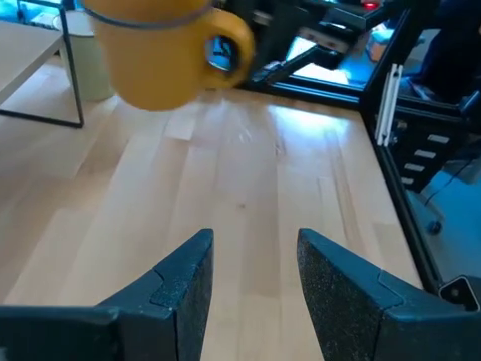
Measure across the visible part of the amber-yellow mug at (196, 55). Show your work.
Actual span: about 12.0 cm
Endpoints: (104, 55), (253, 55)
Apparent span = 253 - 104 = 149 px
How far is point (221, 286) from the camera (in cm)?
37.2
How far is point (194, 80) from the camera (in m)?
0.277
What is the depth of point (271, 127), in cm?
60.1
